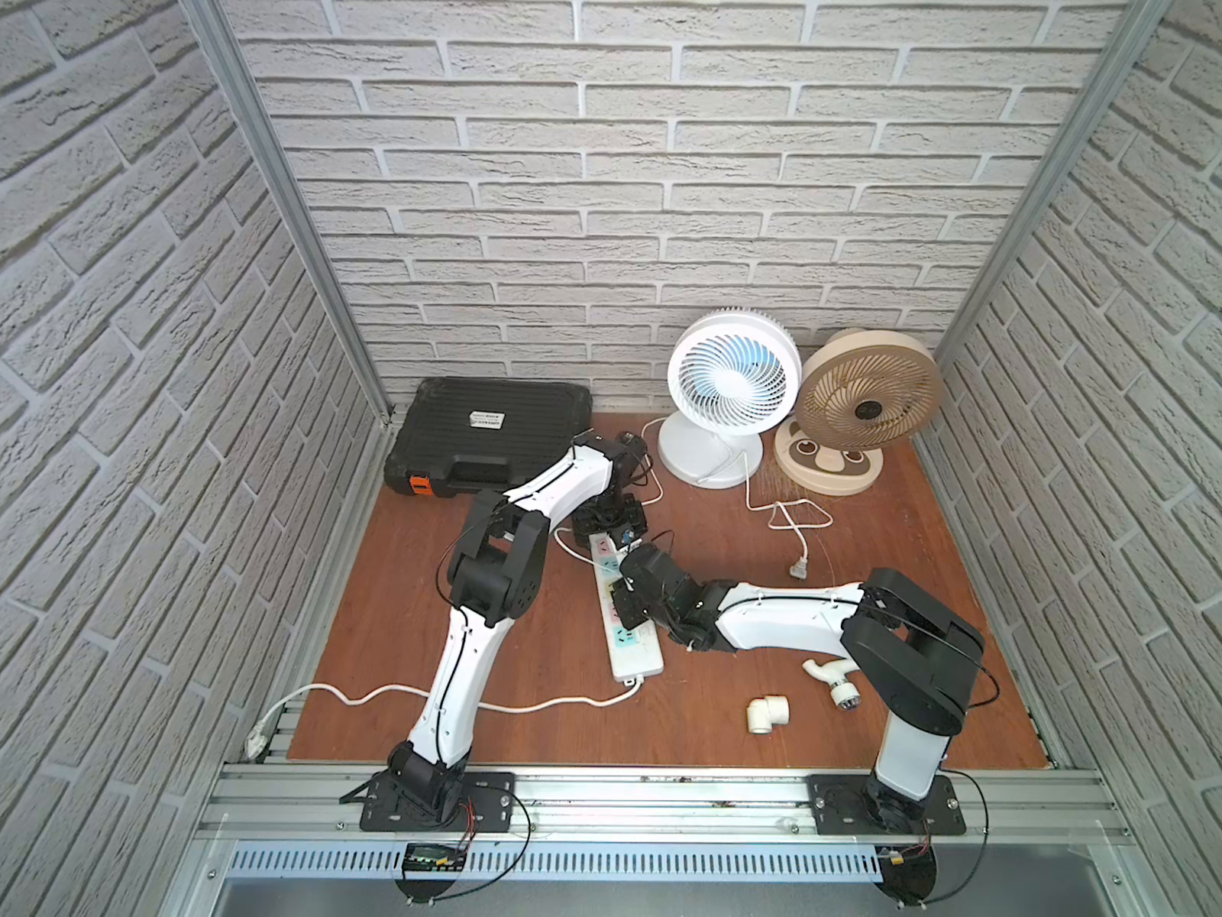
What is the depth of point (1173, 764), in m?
0.675
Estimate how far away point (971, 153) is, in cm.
85.0
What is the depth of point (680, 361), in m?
0.928
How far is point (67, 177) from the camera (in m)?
0.536
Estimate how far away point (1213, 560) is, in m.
0.626
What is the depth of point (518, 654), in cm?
88.5
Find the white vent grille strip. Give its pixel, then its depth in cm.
(486, 863), 71.8 cm
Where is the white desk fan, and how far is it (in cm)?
(735, 374), 90.4 cm
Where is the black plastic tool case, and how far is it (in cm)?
(457, 437), 109.9 cm
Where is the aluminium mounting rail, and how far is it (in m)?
(565, 806), 0.772 m
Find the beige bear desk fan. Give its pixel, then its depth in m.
(864, 393), 0.918 m
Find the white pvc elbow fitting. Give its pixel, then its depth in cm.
(764, 713), 80.9 cm
